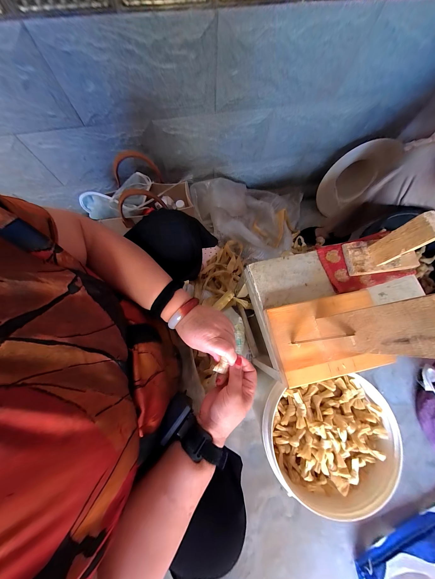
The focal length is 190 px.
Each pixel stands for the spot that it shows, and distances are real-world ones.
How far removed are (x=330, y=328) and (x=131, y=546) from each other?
1.240 feet

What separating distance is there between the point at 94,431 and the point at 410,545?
1097 millimetres

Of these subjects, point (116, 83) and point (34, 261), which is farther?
point (116, 83)

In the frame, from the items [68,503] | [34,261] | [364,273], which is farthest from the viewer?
[364,273]

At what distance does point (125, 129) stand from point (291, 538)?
146.0 centimetres

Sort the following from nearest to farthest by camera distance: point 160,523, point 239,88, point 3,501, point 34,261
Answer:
point 3,501
point 34,261
point 160,523
point 239,88

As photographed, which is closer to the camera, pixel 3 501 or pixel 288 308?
pixel 3 501

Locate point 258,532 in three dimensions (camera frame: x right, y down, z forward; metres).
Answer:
(0.139, 0.822, 0.641)

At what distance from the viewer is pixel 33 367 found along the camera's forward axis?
16.2 centimetres

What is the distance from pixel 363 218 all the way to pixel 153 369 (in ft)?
2.73

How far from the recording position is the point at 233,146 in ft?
2.38

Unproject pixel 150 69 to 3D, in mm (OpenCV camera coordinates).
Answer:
(-168, -554, 477)

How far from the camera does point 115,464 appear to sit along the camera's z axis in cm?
18.3

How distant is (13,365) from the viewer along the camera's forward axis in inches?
5.98

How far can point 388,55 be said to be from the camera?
559mm

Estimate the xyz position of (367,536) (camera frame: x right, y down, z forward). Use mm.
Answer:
(510, 844, 648)

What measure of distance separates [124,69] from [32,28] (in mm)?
170

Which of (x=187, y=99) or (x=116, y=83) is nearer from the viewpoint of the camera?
(x=116, y=83)

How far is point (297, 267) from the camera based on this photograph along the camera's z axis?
0.41 meters

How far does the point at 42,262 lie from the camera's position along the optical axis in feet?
0.65

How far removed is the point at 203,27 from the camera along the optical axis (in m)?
0.45

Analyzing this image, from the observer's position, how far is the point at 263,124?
676 millimetres

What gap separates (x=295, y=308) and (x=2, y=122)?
2.978 ft
